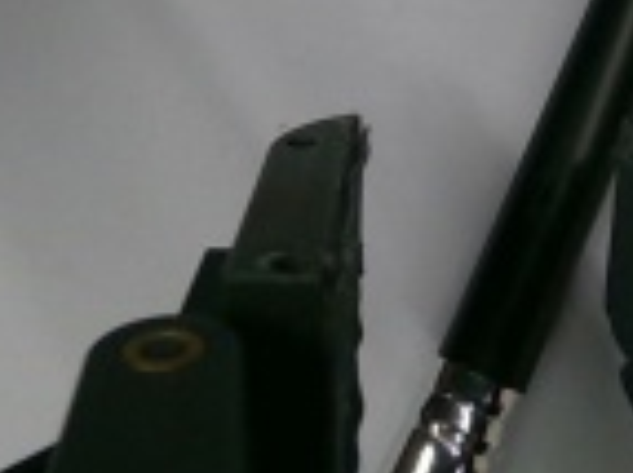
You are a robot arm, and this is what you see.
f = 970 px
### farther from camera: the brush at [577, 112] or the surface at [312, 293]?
The brush at [577, 112]

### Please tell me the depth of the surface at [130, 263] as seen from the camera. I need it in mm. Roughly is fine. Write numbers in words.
One hundred forty-five millimetres

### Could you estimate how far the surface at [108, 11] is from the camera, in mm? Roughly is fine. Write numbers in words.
One hundred fifty-three millimetres

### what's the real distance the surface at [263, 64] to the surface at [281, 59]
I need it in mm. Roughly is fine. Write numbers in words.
Three millimetres

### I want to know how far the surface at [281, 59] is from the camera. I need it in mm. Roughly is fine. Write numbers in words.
One hundred forty-four millimetres

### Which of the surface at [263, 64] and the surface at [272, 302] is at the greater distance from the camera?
The surface at [263, 64]

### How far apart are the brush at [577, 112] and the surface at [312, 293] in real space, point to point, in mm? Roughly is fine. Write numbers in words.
Sixty-three millimetres

